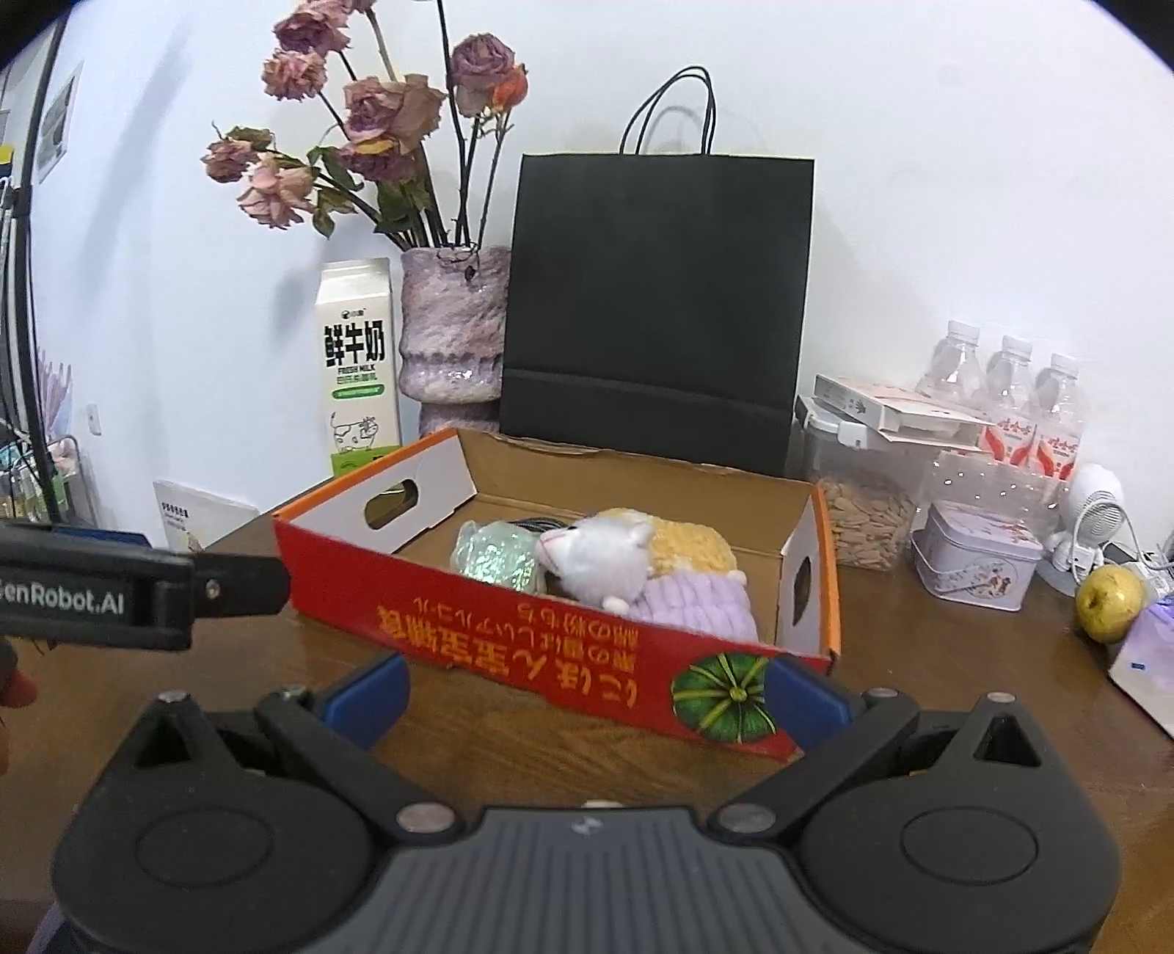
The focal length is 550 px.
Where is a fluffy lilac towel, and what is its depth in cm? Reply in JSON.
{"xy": [711, 604], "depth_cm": 28.7}
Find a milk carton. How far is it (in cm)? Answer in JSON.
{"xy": [352, 310], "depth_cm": 43.0}
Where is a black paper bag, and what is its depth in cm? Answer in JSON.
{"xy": [658, 276], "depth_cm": 38.6}
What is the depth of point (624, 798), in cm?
22.0
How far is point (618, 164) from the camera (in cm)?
36.3
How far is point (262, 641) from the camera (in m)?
0.297
